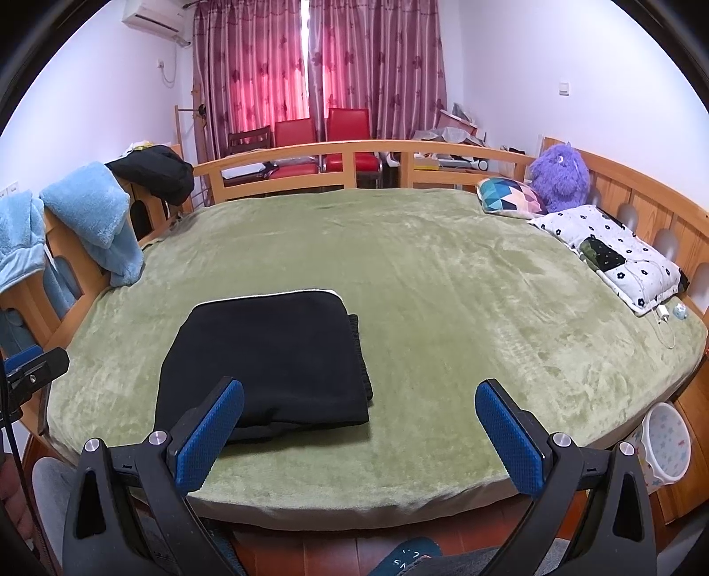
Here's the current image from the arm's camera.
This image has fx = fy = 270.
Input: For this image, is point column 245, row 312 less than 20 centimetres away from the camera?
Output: No.
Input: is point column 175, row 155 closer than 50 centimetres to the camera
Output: No.
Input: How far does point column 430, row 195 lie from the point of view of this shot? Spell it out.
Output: One hundred fifteen centimetres.
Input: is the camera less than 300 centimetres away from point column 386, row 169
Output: Yes.
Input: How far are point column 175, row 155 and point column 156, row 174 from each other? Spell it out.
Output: Fourteen centimetres.
